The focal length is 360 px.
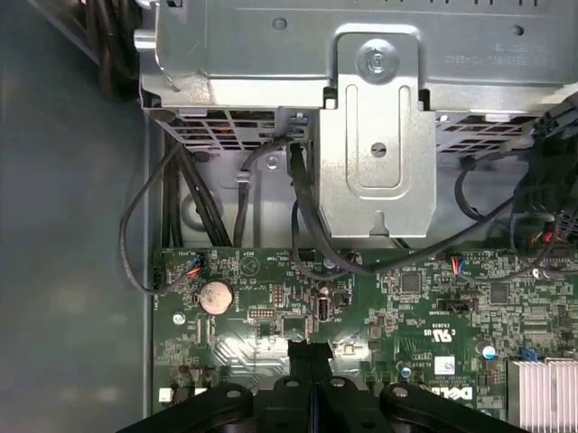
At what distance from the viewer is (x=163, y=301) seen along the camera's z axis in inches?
8.87

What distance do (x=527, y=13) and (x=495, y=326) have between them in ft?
0.588

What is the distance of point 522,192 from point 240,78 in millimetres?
150

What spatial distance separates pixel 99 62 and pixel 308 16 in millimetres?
88

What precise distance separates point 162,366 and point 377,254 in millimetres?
154

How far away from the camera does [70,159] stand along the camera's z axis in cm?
13.6

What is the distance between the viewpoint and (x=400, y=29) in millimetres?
148

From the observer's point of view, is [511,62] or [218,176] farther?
[218,176]

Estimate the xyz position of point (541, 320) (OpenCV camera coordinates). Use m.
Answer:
(0.165, 0.065, 0.231)

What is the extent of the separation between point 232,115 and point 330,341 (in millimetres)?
151

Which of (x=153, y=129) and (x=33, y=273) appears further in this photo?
(x=153, y=129)

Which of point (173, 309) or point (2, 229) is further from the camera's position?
point (173, 309)

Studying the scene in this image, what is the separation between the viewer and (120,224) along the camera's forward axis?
0.600 feet

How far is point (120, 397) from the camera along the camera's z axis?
0.605 ft

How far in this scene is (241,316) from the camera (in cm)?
22.6

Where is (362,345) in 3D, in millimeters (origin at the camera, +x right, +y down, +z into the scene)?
(47, 80, 228)

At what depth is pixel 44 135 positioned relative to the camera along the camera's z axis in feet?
0.394

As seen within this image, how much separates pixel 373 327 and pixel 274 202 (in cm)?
10.4

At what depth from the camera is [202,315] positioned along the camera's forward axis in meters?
0.226

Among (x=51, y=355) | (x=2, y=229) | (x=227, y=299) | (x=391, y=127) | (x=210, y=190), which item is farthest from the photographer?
(x=210, y=190)

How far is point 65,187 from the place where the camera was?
5.20 inches

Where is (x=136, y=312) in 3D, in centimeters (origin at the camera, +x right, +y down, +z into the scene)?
(-8.8, 5.3, 20.6)

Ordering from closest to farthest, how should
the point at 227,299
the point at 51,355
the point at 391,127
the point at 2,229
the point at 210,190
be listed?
the point at 2,229
the point at 51,355
the point at 391,127
the point at 227,299
the point at 210,190
